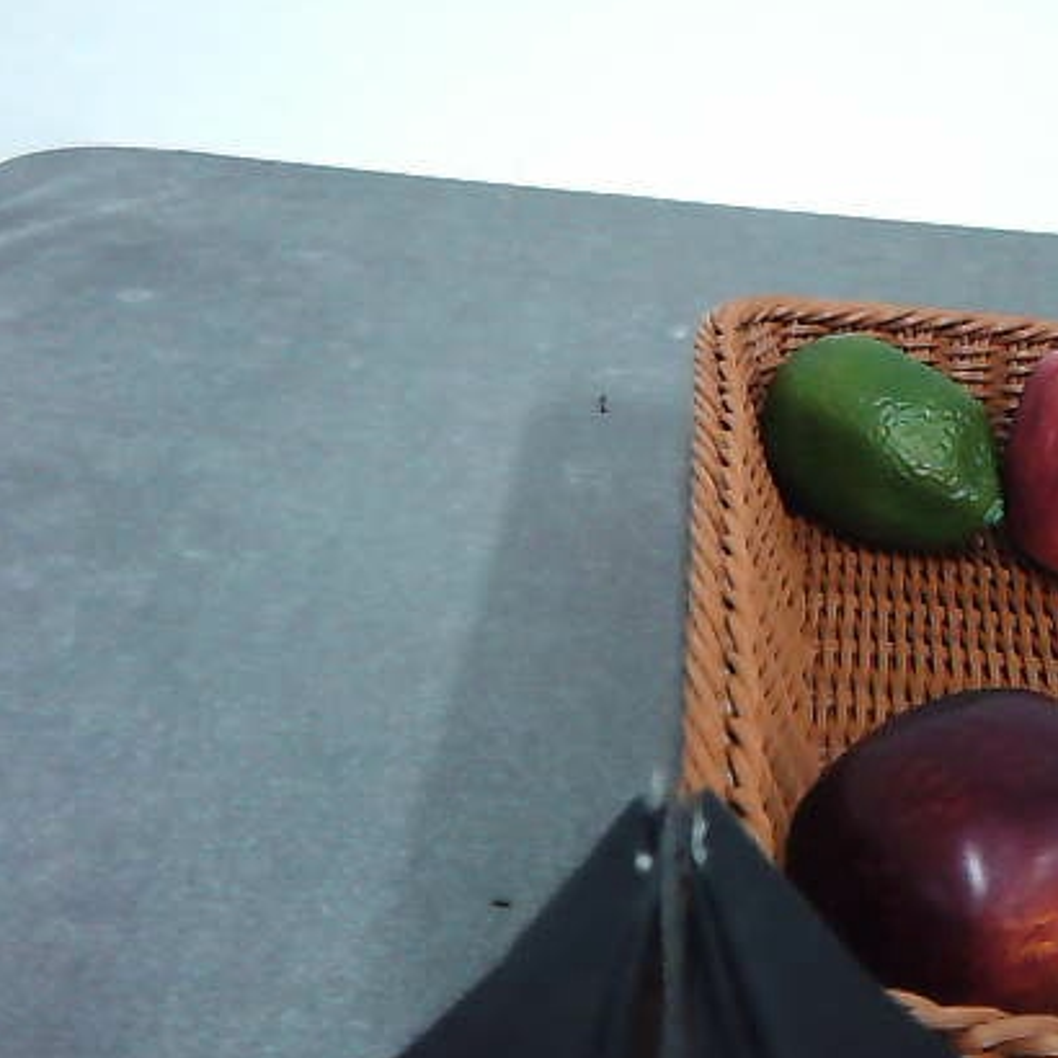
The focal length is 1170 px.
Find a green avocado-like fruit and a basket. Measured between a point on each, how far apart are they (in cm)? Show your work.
Green avocado-like fruit: at (878, 445), depth ≈ 34.6 cm
Basket: at (821, 633), depth ≈ 33.3 cm
Difference across the image ≈ 5.8 cm
Depth difference = 34.6 - 33.3 = 1.3 cm
Distance = √(difference across the image² + depth difference²) = √(5.8² + 1.3²) = 5.9 cm
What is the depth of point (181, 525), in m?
0.370
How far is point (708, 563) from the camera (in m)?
0.261
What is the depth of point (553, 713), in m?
0.311
